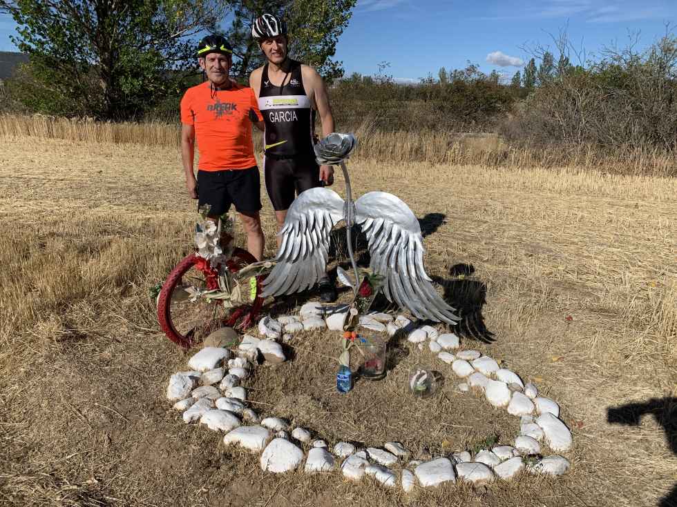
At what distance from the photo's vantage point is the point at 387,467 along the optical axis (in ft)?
7.95

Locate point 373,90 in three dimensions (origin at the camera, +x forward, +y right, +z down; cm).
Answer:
(2439, 177, -831)

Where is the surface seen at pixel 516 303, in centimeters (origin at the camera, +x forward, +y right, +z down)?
(413, 153, 43)

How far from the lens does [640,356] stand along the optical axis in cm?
342

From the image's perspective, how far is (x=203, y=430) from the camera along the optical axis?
265 centimetres

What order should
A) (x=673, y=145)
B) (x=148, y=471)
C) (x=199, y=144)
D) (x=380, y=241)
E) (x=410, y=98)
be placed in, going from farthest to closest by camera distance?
(x=410, y=98), (x=673, y=145), (x=199, y=144), (x=380, y=241), (x=148, y=471)

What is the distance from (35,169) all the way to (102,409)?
8.22 meters

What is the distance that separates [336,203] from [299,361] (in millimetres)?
1168

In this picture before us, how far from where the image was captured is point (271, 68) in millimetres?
3641

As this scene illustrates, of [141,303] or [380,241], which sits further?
[141,303]

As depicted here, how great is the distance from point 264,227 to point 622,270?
13.4 ft

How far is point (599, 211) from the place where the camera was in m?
7.34

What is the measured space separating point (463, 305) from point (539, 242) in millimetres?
2297

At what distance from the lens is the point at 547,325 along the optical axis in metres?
3.83

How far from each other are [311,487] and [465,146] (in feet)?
36.3

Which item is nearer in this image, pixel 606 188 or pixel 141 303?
pixel 141 303

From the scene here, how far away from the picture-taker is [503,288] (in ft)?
14.6

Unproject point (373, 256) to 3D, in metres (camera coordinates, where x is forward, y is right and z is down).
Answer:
(2.93, 0.21, 0.02)

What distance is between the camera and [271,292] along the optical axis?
119 inches

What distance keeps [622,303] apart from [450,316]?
240 centimetres

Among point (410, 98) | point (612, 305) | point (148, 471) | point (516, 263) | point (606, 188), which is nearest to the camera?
point (148, 471)

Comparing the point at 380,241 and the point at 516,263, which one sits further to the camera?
the point at 516,263

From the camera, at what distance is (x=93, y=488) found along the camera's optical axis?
7.49 feet
